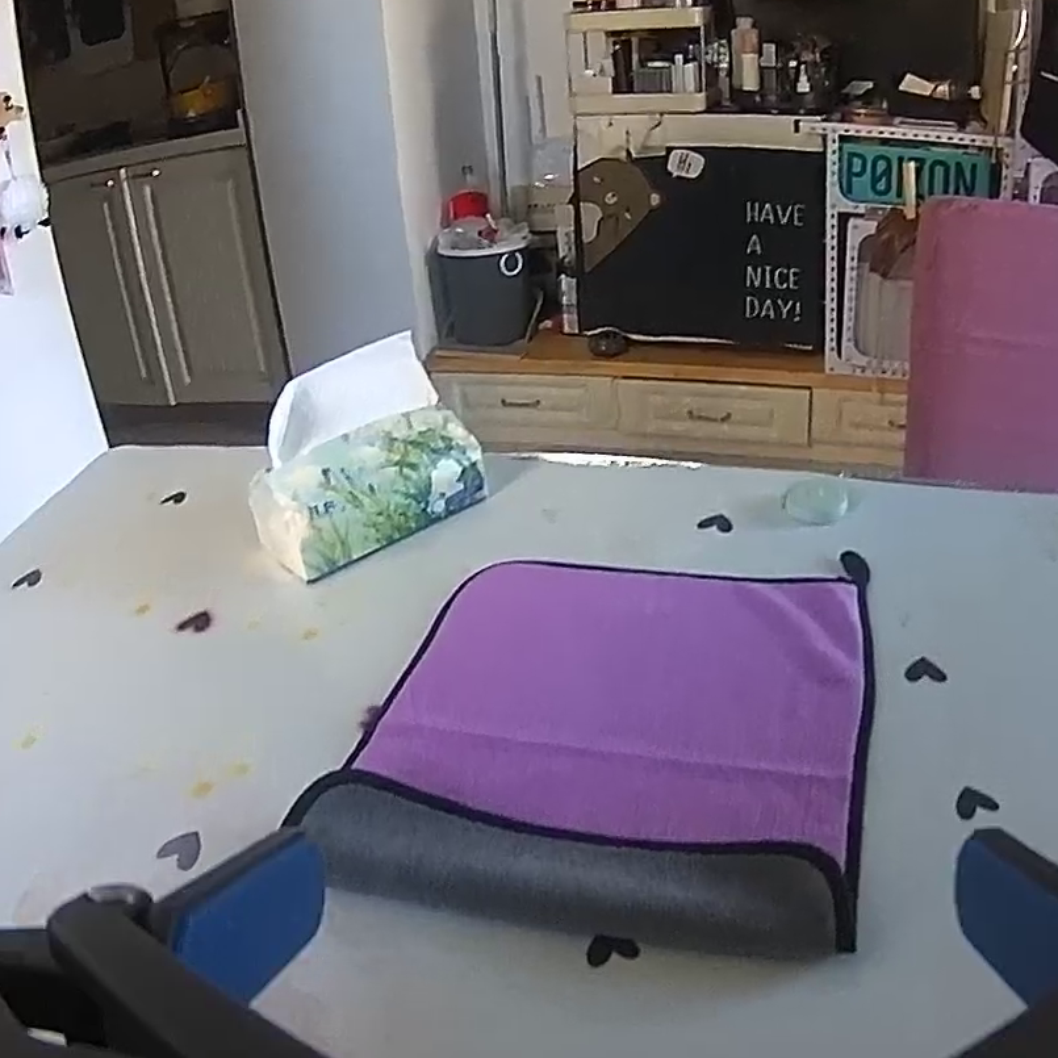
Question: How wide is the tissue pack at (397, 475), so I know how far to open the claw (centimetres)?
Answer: Approximately 9 centimetres.

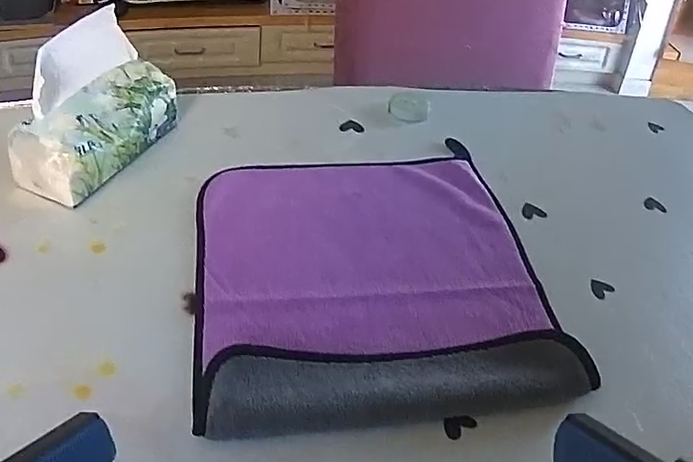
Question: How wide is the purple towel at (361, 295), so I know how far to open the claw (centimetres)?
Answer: Approximately 29 centimetres.

